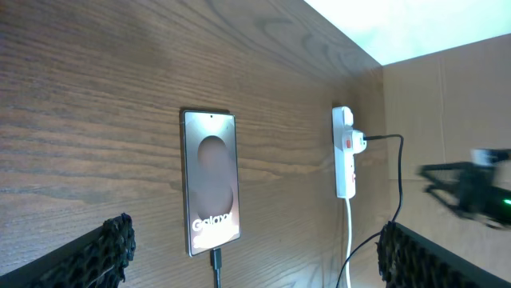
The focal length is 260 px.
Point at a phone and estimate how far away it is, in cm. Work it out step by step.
Pixel: (208, 127)
Endpoints: (208, 112), (213, 247)
Apparent span = √((213 − 208)² + (247 − 112)²) = 135 px
True span ≈ 16.0 cm
Depth = focal length × true span / apparent span = 260 × 16.0 / 135 = 30.8 cm
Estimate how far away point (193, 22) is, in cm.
31.3
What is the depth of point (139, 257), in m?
0.249
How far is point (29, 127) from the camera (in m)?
0.194
